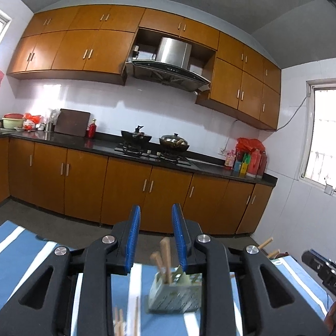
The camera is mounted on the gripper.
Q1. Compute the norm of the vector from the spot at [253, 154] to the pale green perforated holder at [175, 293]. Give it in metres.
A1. 1.94

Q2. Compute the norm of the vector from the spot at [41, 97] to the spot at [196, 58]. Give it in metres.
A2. 2.10

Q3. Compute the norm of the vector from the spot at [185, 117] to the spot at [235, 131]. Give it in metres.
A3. 0.76

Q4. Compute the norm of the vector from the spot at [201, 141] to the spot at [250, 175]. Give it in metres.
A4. 0.78

